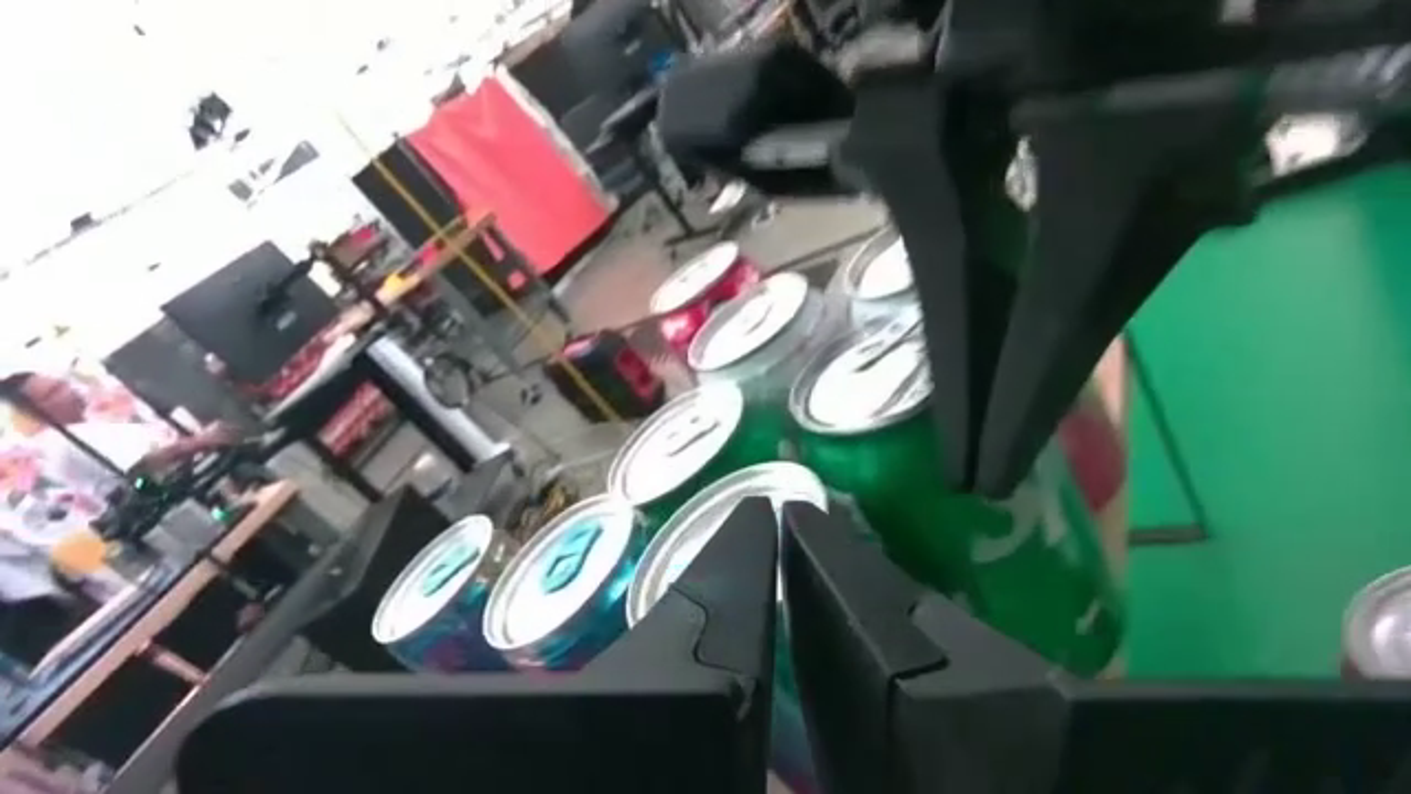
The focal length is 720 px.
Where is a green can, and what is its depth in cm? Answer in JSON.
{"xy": [1006, 552], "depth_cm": 18.8}
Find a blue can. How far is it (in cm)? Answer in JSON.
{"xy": [556, 618], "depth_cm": 17.1}
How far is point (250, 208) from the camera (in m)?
4.249
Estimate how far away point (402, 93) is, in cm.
478.4
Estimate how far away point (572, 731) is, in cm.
3.5
